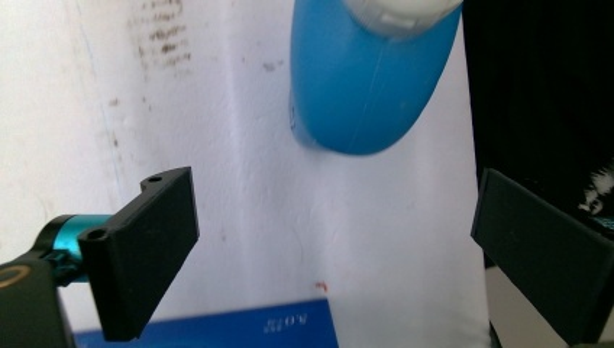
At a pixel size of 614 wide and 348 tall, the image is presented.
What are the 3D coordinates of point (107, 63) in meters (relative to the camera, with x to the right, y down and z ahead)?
(-0.156, -0.087, 0.246)

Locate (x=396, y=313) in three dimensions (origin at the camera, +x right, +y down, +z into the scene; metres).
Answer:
(0.079, 0.124, 0.274)

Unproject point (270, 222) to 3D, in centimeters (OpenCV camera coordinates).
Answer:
(-3.0, 4.1, 26.2)

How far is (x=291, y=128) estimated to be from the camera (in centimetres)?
25.7

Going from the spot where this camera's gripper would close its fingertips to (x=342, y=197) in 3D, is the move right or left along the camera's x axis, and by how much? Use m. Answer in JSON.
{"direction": "right", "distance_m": 0.020}

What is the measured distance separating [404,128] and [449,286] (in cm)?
22.5

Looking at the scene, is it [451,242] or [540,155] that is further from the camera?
[540,155]

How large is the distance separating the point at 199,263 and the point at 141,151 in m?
0.10

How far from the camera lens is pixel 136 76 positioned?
24.8 cm

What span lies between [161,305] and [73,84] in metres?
0.19

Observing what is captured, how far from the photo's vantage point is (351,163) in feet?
0.86

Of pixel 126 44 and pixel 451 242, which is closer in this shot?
pixel 126 44

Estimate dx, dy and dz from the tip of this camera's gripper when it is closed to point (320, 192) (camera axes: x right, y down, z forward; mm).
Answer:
(2, 9, 150)

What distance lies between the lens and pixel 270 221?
0.860ft

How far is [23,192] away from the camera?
0.25m

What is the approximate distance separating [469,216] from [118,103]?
1.012ft

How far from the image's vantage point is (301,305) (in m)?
0.26

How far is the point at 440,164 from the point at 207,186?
19.7cm

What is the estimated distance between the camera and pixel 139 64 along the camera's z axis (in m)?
0.25

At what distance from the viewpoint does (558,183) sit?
33.6 cm

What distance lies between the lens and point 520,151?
34.0cm

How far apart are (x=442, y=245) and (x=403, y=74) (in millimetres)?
225

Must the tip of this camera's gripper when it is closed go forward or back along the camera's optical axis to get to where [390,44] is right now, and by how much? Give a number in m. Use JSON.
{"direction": "back", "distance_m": 0.031}

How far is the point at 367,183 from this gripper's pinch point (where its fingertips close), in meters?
0.16
